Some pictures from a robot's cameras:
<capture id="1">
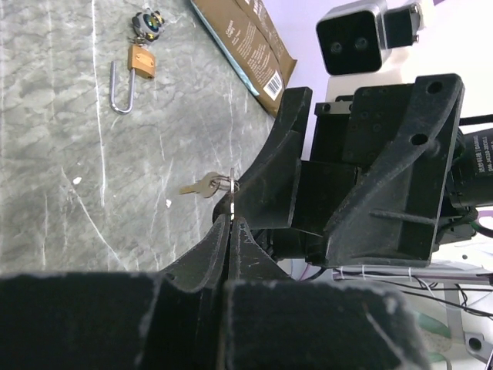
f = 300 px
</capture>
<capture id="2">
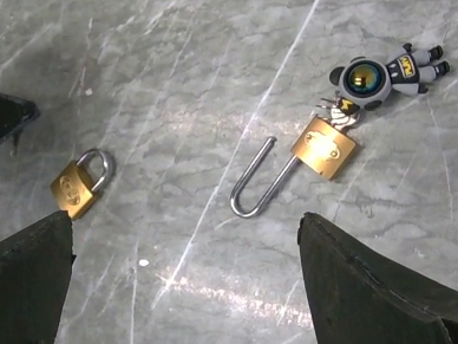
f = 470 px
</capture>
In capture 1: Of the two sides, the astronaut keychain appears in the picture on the left.
